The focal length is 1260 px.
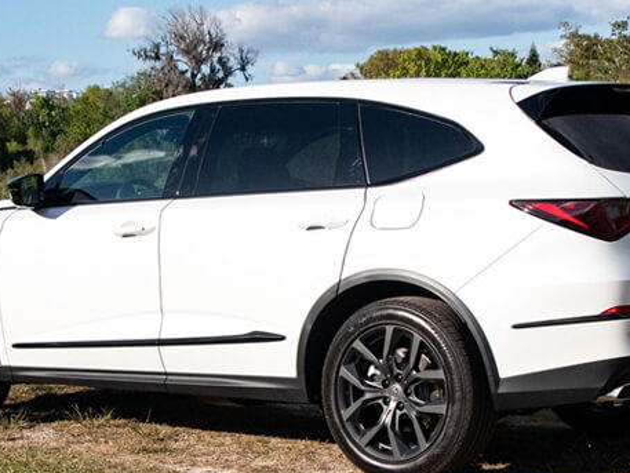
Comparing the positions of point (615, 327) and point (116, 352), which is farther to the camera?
point (116, 352)

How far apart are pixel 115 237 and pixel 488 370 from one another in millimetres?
2290

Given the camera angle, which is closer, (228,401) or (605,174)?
(605,174)

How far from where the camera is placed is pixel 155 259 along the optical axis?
21.3ft

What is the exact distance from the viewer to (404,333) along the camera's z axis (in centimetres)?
571

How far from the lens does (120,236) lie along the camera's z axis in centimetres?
669

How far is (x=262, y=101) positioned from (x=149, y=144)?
2.57 ft

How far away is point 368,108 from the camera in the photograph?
6.19 metres

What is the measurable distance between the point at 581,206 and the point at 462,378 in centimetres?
91

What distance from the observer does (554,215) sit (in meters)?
5.33

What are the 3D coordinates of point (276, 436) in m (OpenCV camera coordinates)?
(-0.22, 1.14, 7.18)

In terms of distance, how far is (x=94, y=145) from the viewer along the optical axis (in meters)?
7.20

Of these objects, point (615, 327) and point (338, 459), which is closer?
point (615, 327)

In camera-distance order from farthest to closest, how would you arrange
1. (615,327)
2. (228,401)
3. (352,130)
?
(228,401)
(352,130)
(615,327)

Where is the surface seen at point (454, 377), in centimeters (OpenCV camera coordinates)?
(61, 62, 551)

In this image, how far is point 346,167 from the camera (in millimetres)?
6086

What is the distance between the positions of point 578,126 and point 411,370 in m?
1.34

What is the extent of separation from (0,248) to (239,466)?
2.04m

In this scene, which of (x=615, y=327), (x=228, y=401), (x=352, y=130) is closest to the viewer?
(x=615, y=327)

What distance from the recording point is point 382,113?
20.1 feet

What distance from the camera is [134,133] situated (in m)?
7.10

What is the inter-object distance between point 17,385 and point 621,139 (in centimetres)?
520

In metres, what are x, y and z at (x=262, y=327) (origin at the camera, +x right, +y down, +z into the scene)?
(-0.26, 0.44, 6.15)
